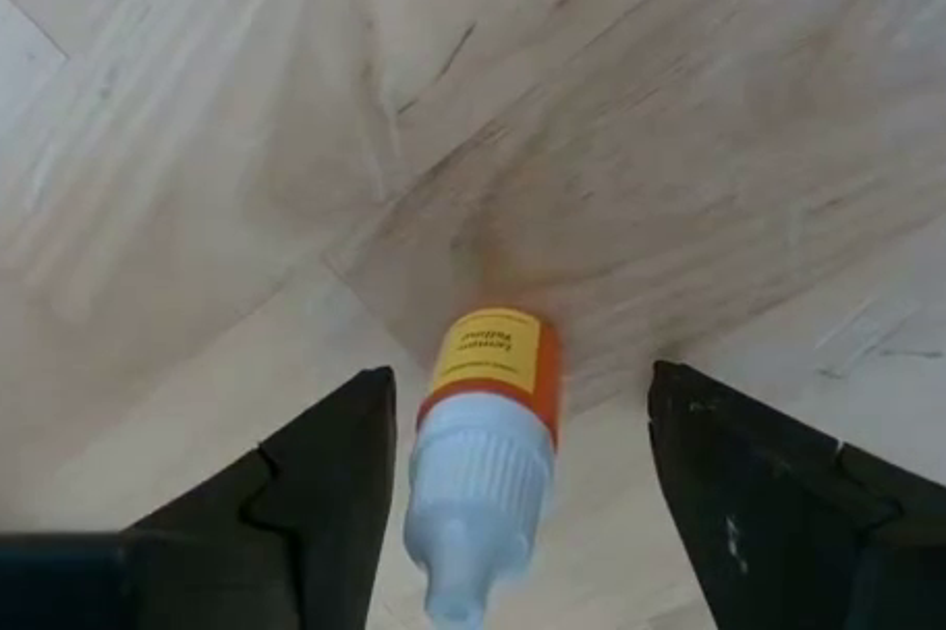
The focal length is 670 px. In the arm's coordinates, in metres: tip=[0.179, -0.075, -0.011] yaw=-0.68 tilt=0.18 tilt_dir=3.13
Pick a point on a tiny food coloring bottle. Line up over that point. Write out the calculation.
Tiny food coloring bottle: pixel (490, 427)
Spot straight below the gripper: (518, 381)
Error right in the picture ~ -0.003 m
Error up in the picture ~ 0.010 m (measured parallel to the ground, though from here the point appears below the landing spot)
Picture right, in the arm's axes = (cos(yaw), sin(yaw)) = (cos(-0.68), sin(-0.68)) = (0.778, -0.629)
Picture up, in the arm's axes = (-sin(yaw), cos(yaw)) = (0.629, 0.778)
Move = error right * picture right + error up * picture up = -0.003 * (0.778, -0.629) + 0.010 * (0.629, 0.778) = (0.004, 0.010) m
Target = tip + move = (0.179, -0.075) + (0.004, 0.010) = (0.183, -0.065) m
Length of the move = sqrt(0.004**2 + 0.010**2) = 0.011 m
Lined up before the move (within 0.02 m)? 0.011 < 0.02, so yes
